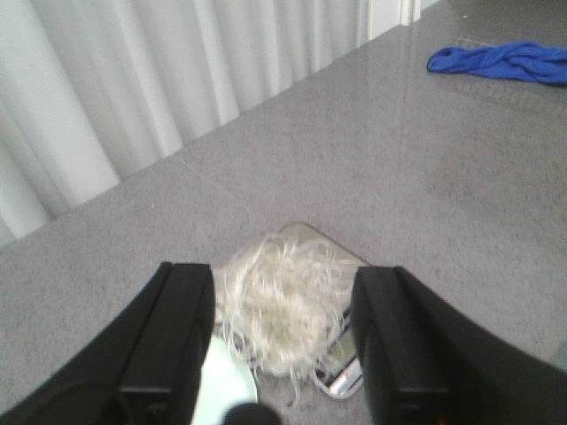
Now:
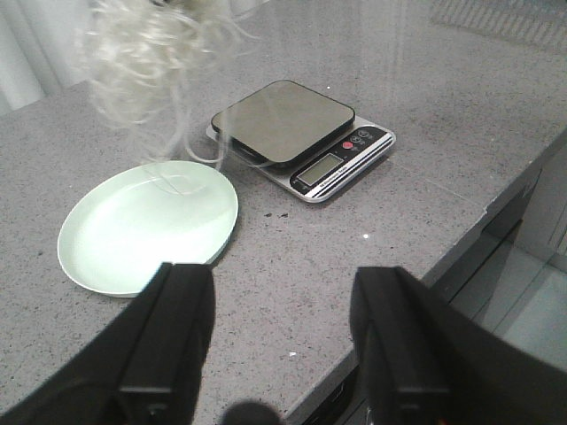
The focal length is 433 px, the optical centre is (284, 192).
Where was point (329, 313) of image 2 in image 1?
out of view
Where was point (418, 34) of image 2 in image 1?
[433, 148]
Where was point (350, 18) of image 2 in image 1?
[361, 123]
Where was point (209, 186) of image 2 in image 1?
[225, 367]
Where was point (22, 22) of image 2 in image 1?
[25, 151]
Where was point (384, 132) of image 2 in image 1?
hidden
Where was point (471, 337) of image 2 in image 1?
on the gripper
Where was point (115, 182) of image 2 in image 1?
hidden
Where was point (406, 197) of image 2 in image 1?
hidden
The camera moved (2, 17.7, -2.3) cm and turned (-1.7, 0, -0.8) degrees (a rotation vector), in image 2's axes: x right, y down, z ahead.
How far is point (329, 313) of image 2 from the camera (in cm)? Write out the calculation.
In image 1: out of view, so can't triangulate
Depth by eye ≈ 37.0 cm
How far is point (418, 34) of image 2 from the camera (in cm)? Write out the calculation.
In image 1: (433, 148)
Lens distortion: small
Corrected for the turn = (433, 148) rotated by (1.7, 0, 0.8) degrees = (434, 137)
Disparity in y = 137 - 34 = 103 px
Pixels from centre = 137 - 192 = -55 px
Depth = (focal length × move down - pixels from centre × move ahead) / disparity = (433 × 17.7 - (-55) × (-2.3)) / 103 = (7664.1 - 126.5) / 103 = 7537.6 / 103 = 73.2 cm
